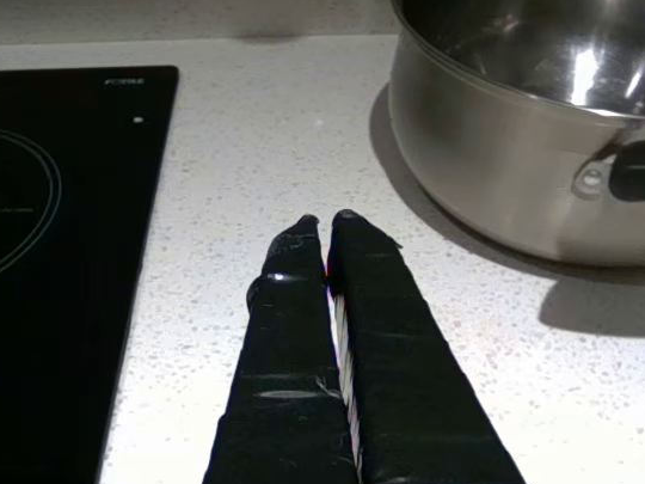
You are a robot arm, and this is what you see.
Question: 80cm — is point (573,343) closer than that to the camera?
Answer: yep

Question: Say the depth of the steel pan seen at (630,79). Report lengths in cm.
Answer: around 45.4cm

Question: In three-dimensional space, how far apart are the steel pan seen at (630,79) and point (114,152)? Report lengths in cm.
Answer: around 30.2cm

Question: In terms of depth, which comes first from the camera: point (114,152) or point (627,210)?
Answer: point (627,210)

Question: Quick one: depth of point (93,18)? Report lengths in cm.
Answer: around 57.2cm

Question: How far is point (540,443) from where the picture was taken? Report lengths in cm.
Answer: around 31.6cm

